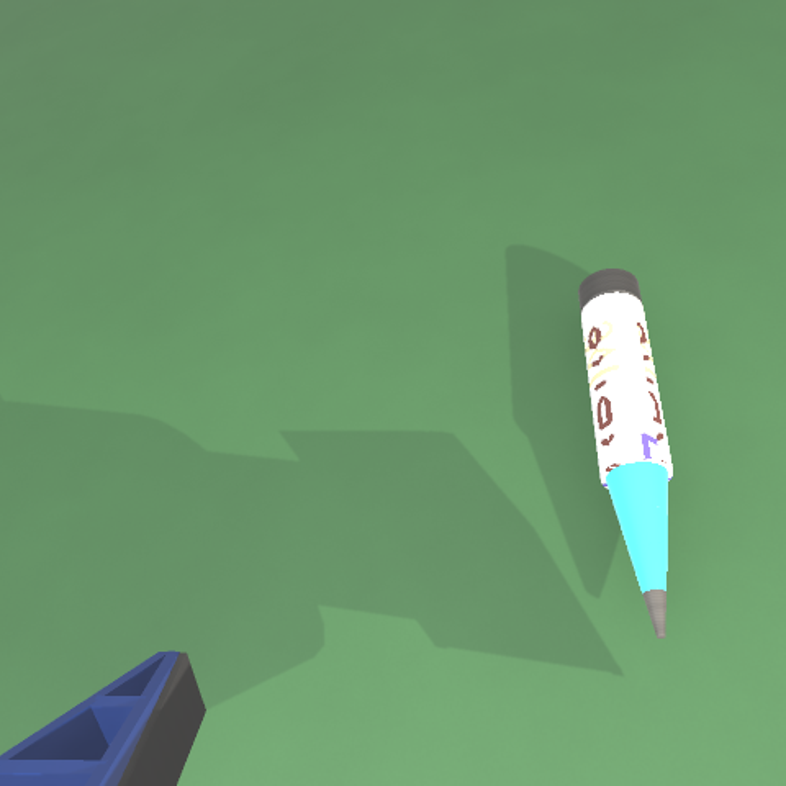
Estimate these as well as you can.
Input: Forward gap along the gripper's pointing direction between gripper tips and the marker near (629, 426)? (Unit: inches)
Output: roughly 2.9 inches
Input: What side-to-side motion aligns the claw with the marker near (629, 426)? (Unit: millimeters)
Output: right: 31 millimeters
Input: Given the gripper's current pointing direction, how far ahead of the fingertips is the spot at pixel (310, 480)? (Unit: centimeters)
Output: roughly 8.9 centimeters
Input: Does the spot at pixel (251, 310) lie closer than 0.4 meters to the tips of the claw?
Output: yep
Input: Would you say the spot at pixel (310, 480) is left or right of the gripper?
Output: left
